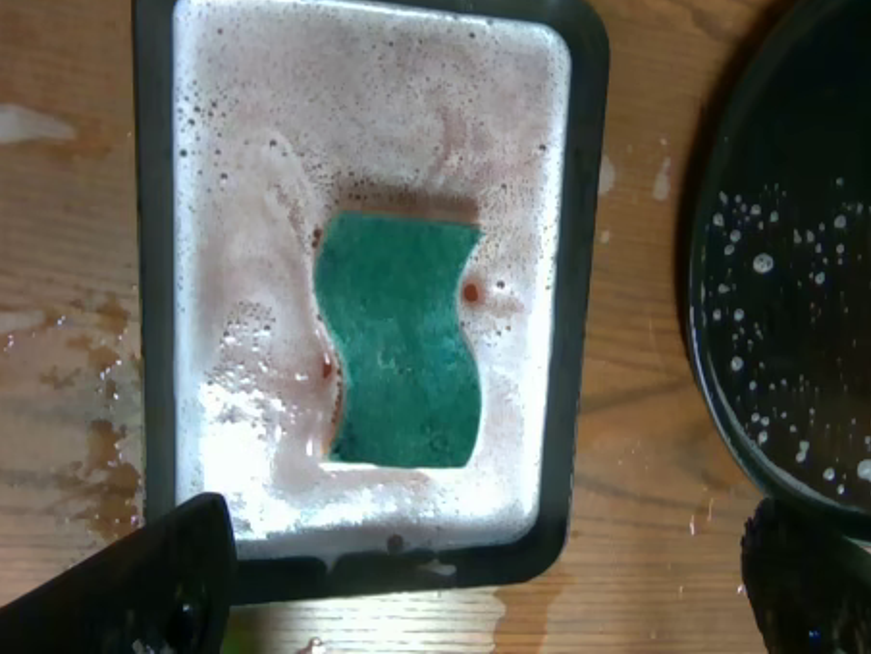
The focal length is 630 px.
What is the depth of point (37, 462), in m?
0.276
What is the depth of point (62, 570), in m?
0.286
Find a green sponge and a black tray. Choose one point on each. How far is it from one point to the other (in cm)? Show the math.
Green sponge: pixel (390, 267), depth: about 27.2 cm
Black tray: pixel (372, 573), depth: about 29.9 cm
Difference in the image plane: about 14.6 cm
Depth difference = 29.9 - 27.2 = 2.7 cm
Distance = sqrt(difference in the image plane^2 + depth difference^2) = sqrt(14.6^2 + 2.7^2) = 14.8 cm
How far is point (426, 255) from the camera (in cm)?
27.6
